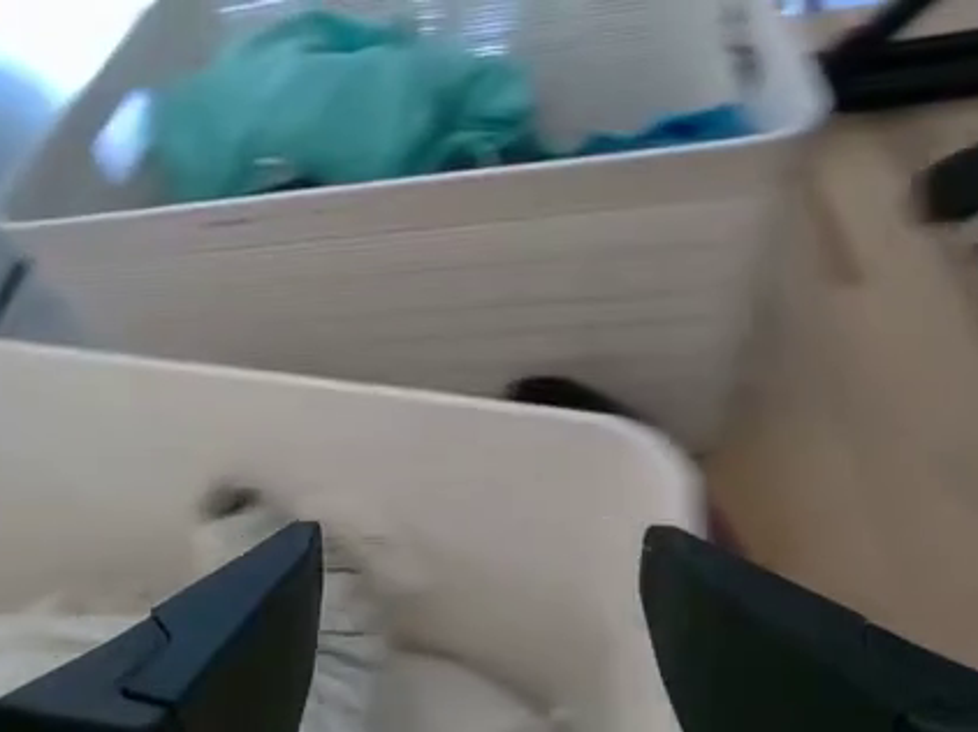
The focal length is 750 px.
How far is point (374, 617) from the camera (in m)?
0.293
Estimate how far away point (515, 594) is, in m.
0.271
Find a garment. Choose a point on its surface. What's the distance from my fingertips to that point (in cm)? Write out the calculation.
Where the fingertips would meet: pixel (486, 555), depth ~ 11.0 cm
Garment: pixel (334, 103), depth ~ 44.9 cm
Ahead = object depth - fingertip depth = 44.9 - 11.0 = 33.9 cm
Right of the fingertips ~ -5.9 cm
Down from the fingertips ~ -21.2 cm
Total distance = sqrt(ahead**2 + right**2 + down**2) = sqrt(33.9**2 + (-5.9)**2 + (-21.2)**2) = 40.4 cm
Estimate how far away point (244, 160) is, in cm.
45.7
